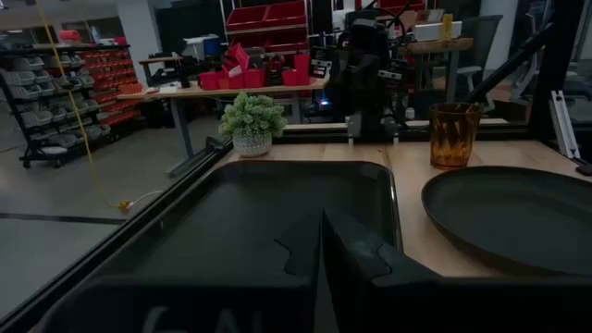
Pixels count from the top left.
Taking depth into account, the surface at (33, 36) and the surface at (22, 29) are 0.4 ft apart.
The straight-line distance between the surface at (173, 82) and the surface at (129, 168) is 3.3 ft.
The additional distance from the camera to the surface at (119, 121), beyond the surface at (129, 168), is 3.6 ft.
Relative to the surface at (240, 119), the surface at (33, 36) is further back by 9.9 ft.
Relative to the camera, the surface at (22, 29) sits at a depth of 11.9 ft.
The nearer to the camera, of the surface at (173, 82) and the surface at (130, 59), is the surface at (173, 82).
